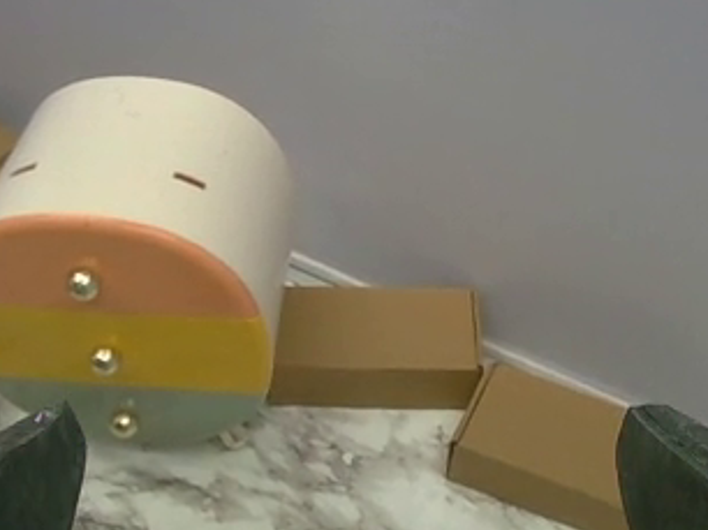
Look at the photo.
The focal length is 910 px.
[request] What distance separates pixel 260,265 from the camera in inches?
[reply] 25.3
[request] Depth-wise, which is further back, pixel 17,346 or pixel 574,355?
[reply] pixel 574,355
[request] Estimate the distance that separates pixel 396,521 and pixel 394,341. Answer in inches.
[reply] 6.0
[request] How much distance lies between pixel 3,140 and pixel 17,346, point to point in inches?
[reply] 16.2
